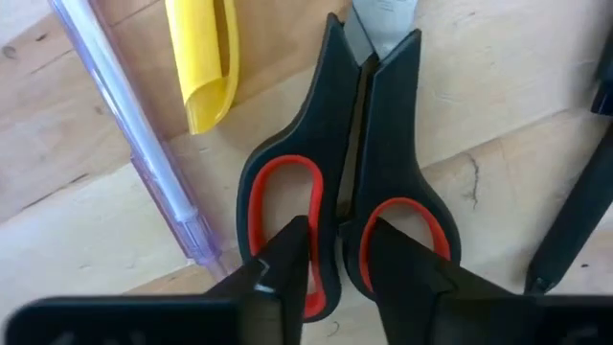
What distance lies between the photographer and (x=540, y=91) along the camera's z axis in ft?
0.258

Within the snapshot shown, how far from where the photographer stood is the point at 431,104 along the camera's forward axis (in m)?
0.078

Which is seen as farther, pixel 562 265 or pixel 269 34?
pixel 562 265

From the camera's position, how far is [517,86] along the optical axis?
7.8cm

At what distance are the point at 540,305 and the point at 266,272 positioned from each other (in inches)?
1.88

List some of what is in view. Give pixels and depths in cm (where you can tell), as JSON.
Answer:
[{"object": "clear purple pencil", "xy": [144, 144]}, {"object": "scissors", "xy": [369, 125], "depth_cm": 7.7}, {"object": "yellow pen", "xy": [207, 57], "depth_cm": 7.0}]

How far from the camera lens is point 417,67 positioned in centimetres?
7.2

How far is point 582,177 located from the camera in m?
0.086

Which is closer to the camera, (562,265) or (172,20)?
(172,20)

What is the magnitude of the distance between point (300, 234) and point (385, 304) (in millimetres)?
30

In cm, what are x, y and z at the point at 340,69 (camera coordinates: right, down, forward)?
(0.7, -2.5, 7.3)

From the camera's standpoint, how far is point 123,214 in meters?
0.094

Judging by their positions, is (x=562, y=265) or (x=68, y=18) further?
(x=562, y=265)

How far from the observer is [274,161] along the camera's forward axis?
8.2 centimetres

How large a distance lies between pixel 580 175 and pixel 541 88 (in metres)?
0.030

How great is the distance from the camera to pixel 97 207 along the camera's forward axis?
0.094 metres

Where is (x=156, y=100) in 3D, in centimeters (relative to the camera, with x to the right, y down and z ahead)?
(-4.0, -1.9, 8.0)

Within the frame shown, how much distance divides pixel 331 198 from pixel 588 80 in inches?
2.81
